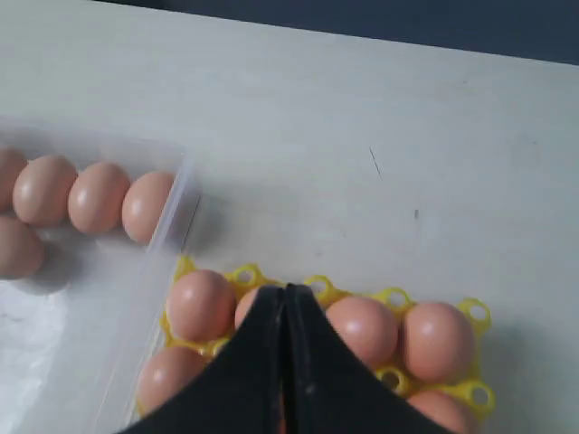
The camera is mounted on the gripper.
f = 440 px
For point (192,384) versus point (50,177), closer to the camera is point (192,384).
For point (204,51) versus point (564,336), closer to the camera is point (564,336).
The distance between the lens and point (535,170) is 35.6 cm.
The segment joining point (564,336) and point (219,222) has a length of 25.6 cm.
